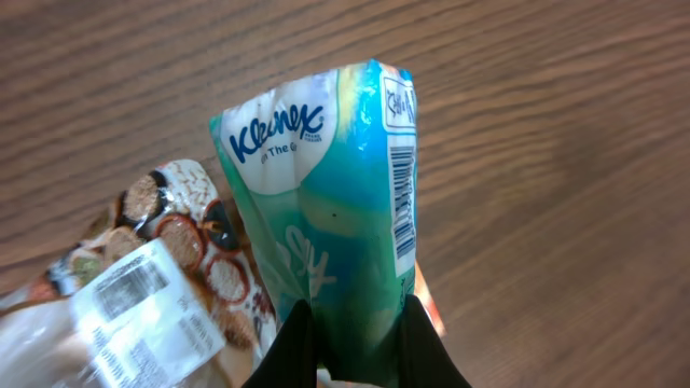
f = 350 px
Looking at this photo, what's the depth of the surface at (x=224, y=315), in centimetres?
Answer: The camera is 13.7 cm from the surface at (x=224, y=315).
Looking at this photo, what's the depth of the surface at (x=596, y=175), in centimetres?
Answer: The camera is 21.3 cm from the surface at (x=596, y=175).
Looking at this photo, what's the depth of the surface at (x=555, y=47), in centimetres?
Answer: The camera is 21.0 cm from the surface at (x=555, y=47).
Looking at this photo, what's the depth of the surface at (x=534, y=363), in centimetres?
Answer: The camera is 19.7 cm from the surface at (x=534, y=363).
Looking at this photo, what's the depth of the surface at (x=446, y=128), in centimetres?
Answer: The camera is 19.1 cm from the surface at (x=446, y=128).
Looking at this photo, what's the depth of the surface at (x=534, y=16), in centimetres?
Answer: The camera is 20.7 cm from the surface at (x=534, y=16).
